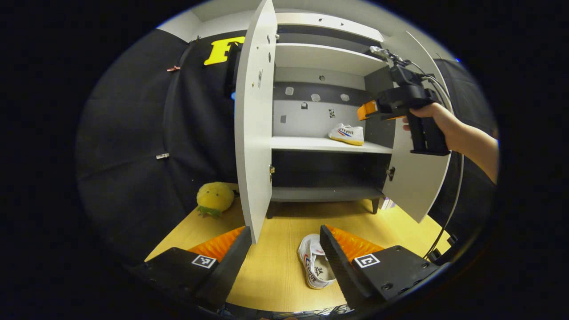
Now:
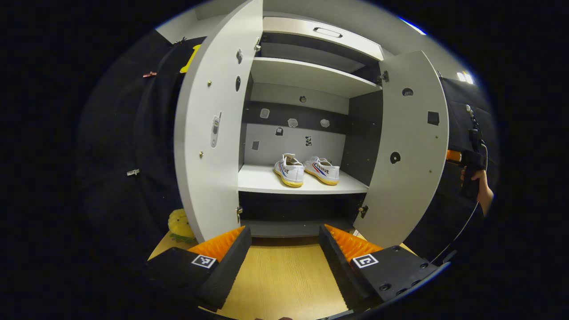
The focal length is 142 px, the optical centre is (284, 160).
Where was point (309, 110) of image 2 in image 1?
[329, 86]
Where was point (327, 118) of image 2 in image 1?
[346, 93]
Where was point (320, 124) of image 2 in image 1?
[341, 98]
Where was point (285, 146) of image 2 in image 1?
[310, 118]
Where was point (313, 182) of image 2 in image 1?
[340, 145]
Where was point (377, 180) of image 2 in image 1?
[399, 143]
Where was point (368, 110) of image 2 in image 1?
[381, 83]
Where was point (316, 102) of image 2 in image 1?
[334, 80]
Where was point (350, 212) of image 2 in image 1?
[378, 178]
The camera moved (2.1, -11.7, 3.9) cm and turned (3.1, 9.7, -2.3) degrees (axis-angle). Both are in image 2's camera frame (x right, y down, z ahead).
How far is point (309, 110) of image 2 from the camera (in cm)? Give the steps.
In image 1: (329, 86)
Lens distortion: too large to triangulate
Depth ~ 63.5 cm
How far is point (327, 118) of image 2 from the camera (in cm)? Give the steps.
In image 1: (346, 93)
Lens distortion: too large to triangulate
Depth ~ 65.4 cm
